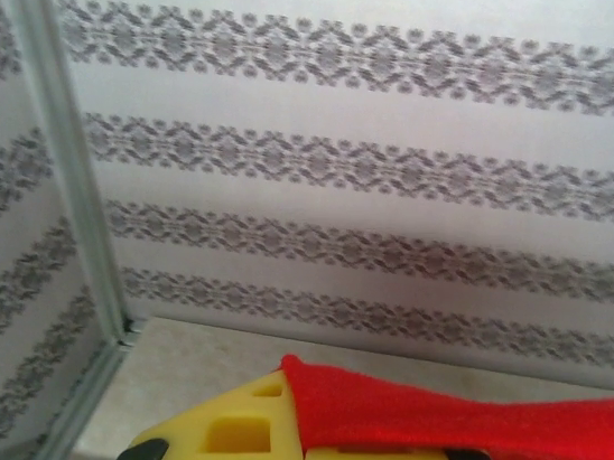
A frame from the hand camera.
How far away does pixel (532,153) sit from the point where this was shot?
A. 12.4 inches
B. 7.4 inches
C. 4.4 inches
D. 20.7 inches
D. 20.7 inches
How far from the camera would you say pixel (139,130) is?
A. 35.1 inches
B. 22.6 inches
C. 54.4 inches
B. 22.6 inches
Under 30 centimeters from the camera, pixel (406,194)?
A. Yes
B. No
B. No
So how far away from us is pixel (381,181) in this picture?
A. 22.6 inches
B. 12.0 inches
A. 22.6 inches
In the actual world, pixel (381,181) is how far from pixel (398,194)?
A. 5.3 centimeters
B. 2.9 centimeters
B. 2.9 centimeters
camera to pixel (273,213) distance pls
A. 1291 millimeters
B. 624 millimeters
B. 624 millimeters
